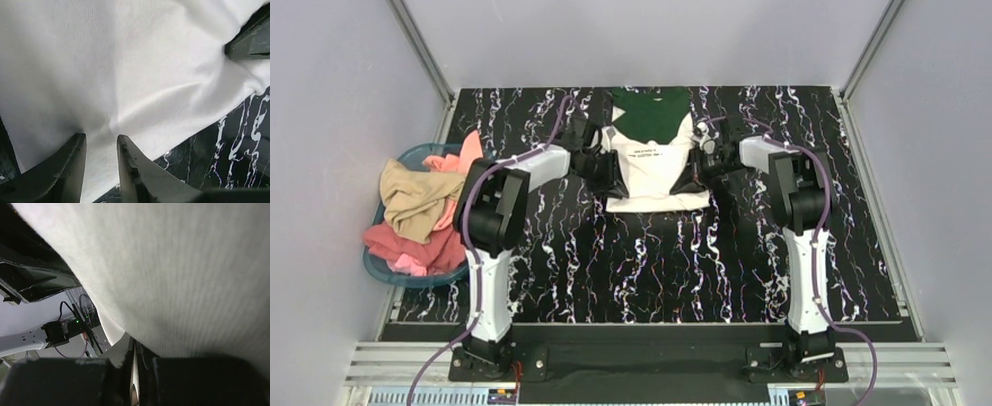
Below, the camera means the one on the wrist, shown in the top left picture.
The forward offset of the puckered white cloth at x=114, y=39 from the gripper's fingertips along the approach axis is 3 cm.
